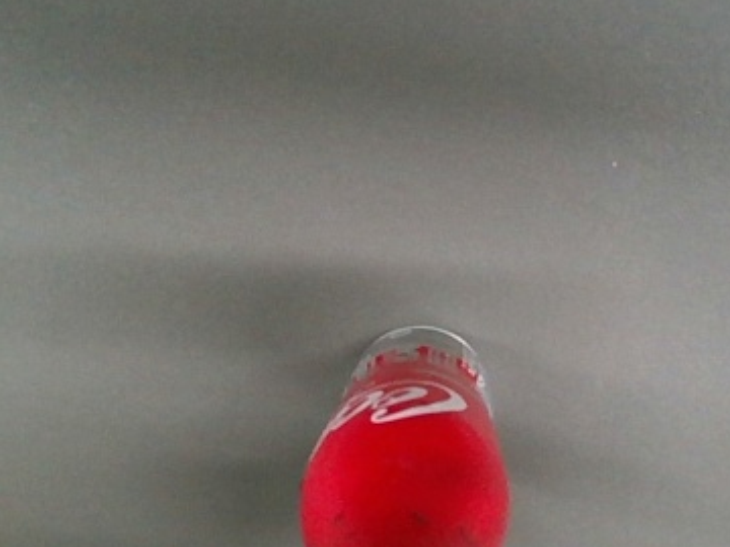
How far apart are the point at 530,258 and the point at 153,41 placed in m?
0.154

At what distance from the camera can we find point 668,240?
10.90 inches

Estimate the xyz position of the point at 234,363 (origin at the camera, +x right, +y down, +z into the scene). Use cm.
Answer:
(-4.8, 3.4, 29.6)

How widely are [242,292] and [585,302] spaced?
0.126 metres

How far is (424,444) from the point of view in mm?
168

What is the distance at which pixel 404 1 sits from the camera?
0.276 m

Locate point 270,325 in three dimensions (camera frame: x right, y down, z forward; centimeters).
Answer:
(-3.4, 1.9, 29.3)

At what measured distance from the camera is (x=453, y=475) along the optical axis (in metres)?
0.160

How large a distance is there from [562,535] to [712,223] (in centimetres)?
13.1

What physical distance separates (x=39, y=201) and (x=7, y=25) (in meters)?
0.062

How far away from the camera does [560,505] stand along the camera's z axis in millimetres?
291

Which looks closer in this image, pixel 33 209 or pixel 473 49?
pixel 473 49

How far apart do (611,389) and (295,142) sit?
14.7cm

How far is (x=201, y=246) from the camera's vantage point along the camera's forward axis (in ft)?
0.958

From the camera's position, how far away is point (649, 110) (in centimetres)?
27.2

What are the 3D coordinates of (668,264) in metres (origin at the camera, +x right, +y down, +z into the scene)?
(0.111, -0.003, 0.278)

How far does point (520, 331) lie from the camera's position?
28.5 centimetres

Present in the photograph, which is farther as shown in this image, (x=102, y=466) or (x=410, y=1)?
(x=102, y=466)

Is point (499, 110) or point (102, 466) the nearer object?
point (499, 110)

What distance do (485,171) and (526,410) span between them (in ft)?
0.296

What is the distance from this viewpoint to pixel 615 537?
0.291 m
